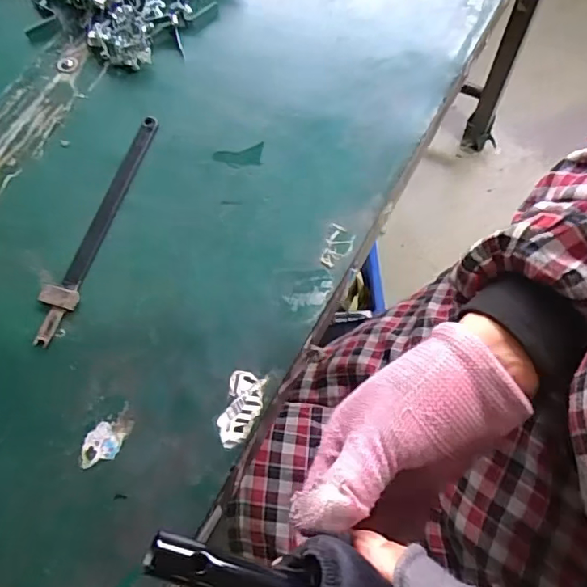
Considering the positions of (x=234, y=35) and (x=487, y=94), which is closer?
(x=234, y=35)

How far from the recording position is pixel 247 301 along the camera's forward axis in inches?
12.52

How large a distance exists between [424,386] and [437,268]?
870 mm

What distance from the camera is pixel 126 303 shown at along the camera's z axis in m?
0.323

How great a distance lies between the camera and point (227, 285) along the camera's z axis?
32.4 centimetres

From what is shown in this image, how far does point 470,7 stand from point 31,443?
1.415 ft

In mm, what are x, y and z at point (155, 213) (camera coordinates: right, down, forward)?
(-93, -54, 348)

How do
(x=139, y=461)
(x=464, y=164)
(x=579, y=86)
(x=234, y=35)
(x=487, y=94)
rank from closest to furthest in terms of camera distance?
1. (x=139, y=461)
2. (x=234, y=35)
3. (x=487, y=94)
4. (x=464, y=164)
5. (x=579, y=86)

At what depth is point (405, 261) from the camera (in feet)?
3.533

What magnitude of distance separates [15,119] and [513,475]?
423 mm

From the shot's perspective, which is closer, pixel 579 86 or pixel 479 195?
pixel 479 195

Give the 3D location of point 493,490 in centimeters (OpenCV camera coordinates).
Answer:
(12.3, 12.1, 31.7)

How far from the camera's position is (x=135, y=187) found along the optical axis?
35.6 centimetres

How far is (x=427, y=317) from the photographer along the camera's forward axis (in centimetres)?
43.9

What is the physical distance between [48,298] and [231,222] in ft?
0.407

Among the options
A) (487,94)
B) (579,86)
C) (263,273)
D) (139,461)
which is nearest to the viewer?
(139,461)

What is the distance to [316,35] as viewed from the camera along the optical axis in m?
0.403

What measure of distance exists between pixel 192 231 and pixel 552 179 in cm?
23.5

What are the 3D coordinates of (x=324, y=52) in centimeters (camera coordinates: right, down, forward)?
(2.4, -18.5, 39.7)

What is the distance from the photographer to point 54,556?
10.72 inches

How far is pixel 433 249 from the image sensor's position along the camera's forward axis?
1079 mm

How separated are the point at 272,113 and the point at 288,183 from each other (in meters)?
0.061

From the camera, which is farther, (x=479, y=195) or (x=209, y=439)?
(x=479, y=195)
